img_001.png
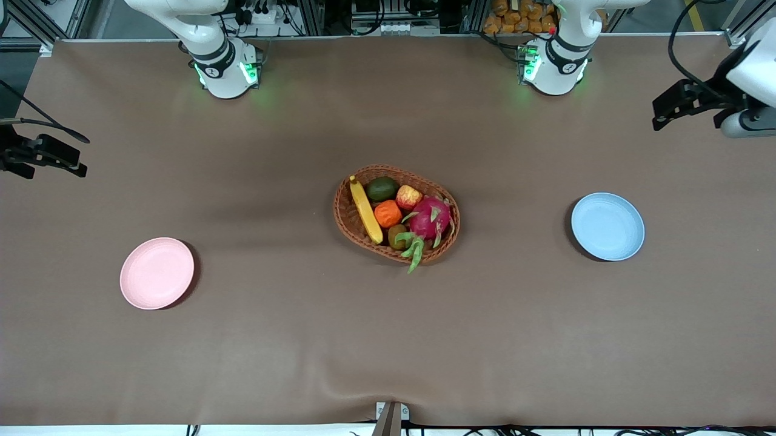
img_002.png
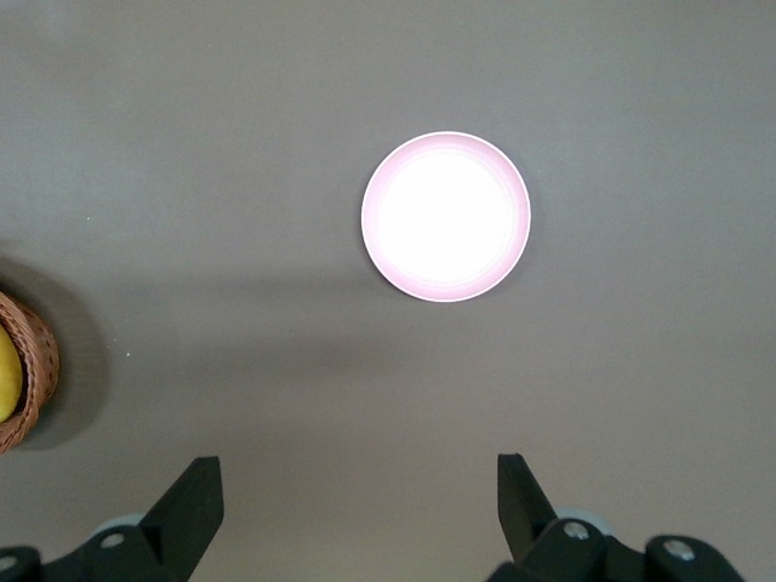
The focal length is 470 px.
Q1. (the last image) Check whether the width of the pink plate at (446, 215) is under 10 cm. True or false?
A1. false

